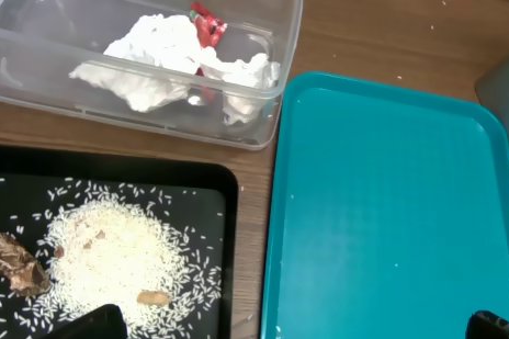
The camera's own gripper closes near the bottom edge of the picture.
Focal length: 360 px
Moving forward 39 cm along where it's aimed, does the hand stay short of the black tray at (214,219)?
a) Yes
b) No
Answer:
b
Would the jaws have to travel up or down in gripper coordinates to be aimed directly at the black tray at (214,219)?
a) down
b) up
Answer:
a
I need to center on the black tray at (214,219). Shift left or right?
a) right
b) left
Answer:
b
